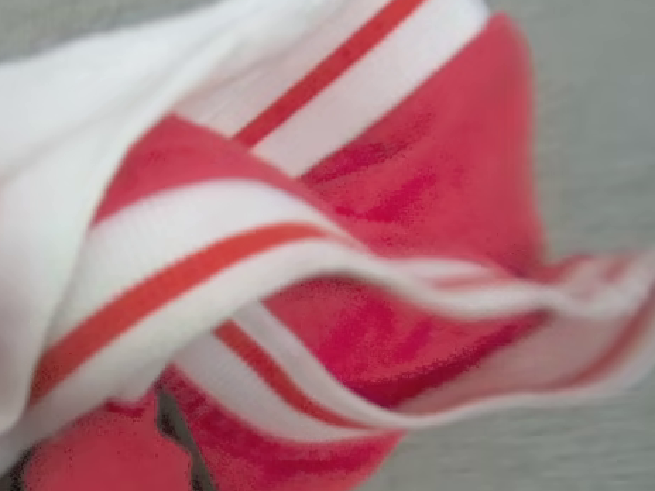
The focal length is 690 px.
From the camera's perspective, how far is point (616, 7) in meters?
0.23

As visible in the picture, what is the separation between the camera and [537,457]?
0.16 m

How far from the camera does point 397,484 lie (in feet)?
0.50

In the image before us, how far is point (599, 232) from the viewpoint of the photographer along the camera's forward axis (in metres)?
0.19

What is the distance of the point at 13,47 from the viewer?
179 mm
